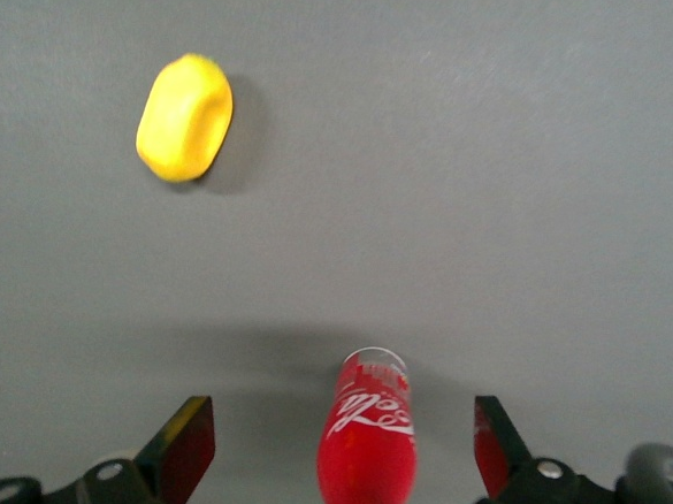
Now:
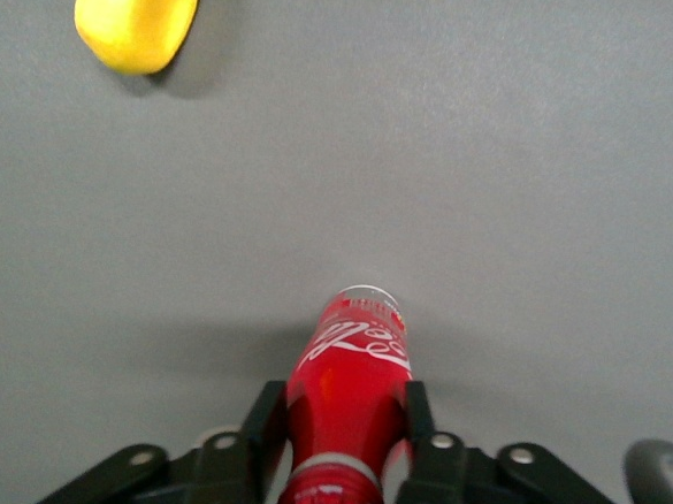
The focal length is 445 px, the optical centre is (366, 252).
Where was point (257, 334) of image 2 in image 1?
[285, 387]
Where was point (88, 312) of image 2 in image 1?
[141, 373]
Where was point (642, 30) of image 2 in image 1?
[598, 131]
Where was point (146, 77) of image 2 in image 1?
[190, 181]
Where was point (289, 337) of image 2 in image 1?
[313, 389]
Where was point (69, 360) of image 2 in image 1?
[125, 414]
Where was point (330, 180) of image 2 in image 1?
[344, 258]
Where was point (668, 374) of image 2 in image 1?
[632, 410]
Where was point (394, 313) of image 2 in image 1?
[399, 375]
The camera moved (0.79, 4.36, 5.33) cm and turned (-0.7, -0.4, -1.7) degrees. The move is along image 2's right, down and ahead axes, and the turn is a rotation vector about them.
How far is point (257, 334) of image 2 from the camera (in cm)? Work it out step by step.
In image 1: (285, 387)
Lens distortion: small
Corrected for the turn = (285, 387) rotated by (0.7, 0.4, 1.7) degrees = (285, 379)
Parallax in y = 379 - 334 = 45 px
Pixels from centre = 379 - 252 = 127 px
Depth = (focal length * move down - pixels from centre * move ahead) / parallax = (445 * 4.36 - 127 * 5.33) / 45 = (1940.2 - 676.91) / 45 = 1263.29 / 45 = 28.1 cm
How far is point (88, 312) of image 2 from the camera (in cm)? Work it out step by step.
In image 1: (141, 373)
Lens distortion: small
Corrected for the turn = (141, 373) rotated by (0.7, 0.4, 1.7) degrees = (142, 360)
Parallax in x = 142 - 88 = 54 px
Pixels from centre = 142 - 366 = -224 px
Depth = (focal length * move right - pixels from centre * move ahead) / parallax = (445 * 0.79 - (-224) * 5.33) / 54 = (351.55 - (-1193.92)) / 54 = 1545.47 / 54 = 28.6 cm
